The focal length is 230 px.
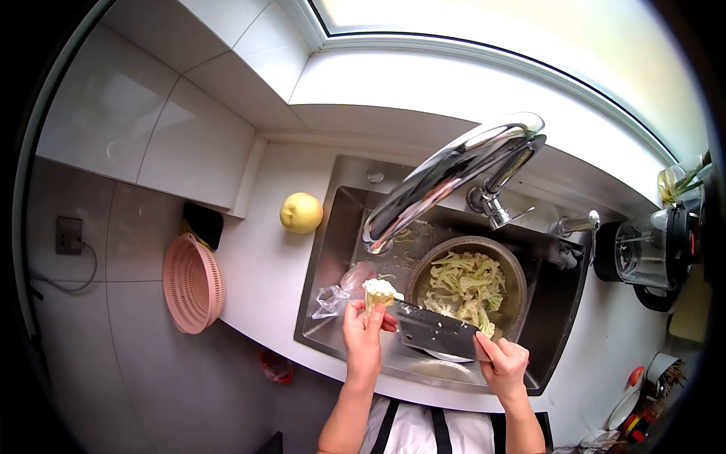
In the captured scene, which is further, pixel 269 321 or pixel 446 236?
pixel 446 236

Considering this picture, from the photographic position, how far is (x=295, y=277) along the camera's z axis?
523mm

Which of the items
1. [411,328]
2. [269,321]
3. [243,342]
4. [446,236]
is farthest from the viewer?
[243,342]

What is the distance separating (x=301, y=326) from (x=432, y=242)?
428mm

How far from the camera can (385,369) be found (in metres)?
0.448

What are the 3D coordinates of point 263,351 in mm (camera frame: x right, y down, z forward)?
(-538, 659, 1047)

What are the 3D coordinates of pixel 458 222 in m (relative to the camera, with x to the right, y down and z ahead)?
(0.281, -0.019, 0.644)

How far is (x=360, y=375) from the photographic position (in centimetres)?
29.4

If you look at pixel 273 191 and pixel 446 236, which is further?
pixel 446 236

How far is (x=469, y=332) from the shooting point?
0.337m

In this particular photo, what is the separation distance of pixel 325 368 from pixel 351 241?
1.234 ft

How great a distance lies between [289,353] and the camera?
50.6cm

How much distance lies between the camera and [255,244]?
1.865 feet

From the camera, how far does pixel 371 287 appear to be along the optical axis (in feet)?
1.162

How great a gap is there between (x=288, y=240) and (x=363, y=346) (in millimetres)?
315

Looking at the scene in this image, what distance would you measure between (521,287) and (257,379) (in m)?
1.390

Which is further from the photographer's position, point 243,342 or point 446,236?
point 243,342

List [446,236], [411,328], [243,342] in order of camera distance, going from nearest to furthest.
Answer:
[411,328] < [446,236] < [243,342]

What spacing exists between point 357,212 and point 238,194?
0.348 meters

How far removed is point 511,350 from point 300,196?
1.599 ft

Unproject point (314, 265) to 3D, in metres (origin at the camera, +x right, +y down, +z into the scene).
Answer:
(-0.109, 0.082, 0.511)

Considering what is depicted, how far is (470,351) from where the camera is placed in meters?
0.285

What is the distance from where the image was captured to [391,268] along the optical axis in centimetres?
67.6
